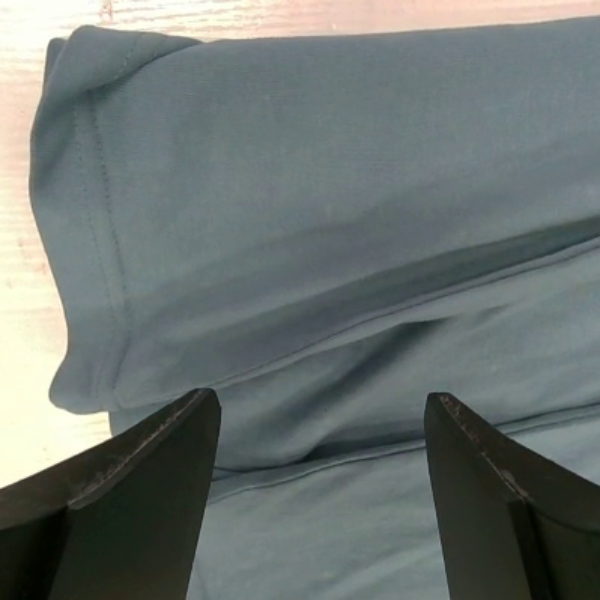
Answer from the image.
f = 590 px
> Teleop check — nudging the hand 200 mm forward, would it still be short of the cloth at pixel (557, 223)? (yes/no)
no
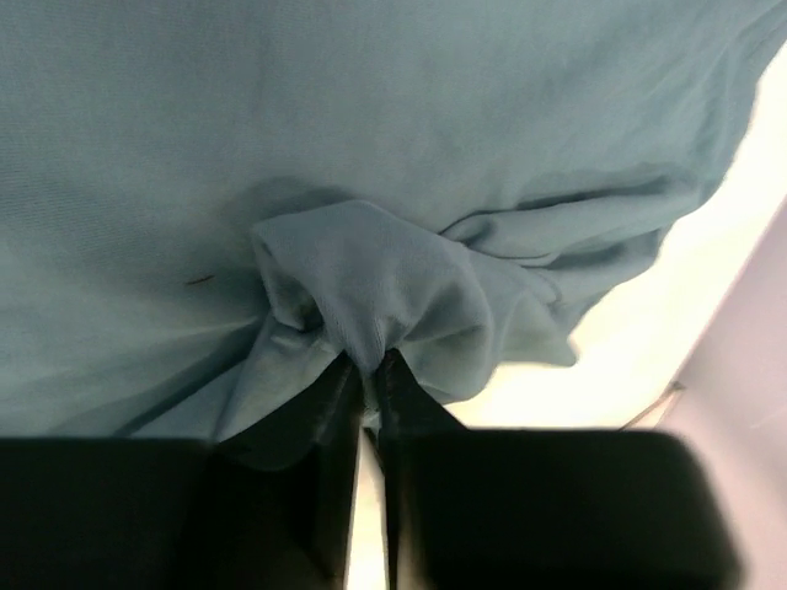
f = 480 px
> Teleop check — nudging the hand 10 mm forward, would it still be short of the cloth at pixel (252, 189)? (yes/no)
yes
